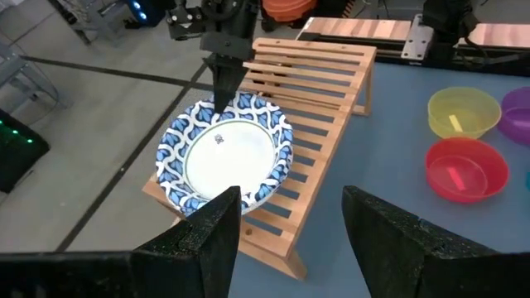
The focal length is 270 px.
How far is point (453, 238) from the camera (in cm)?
6.3
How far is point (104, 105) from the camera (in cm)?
245.3
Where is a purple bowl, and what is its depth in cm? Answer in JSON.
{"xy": [514, 123], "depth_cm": 50.2}
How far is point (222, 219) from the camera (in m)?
0.07
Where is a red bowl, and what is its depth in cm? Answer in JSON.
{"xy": [468, 173], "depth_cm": 47.8}
